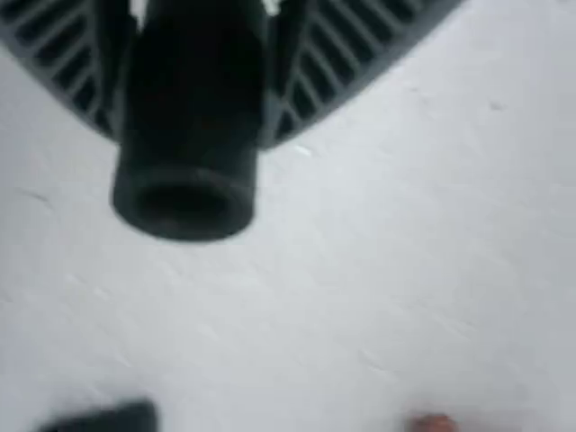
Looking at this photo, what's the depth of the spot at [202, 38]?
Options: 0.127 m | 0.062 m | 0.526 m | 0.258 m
0.062 m
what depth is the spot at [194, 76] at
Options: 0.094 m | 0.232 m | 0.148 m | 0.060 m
0.060 m
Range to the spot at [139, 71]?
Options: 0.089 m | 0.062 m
0.062 m
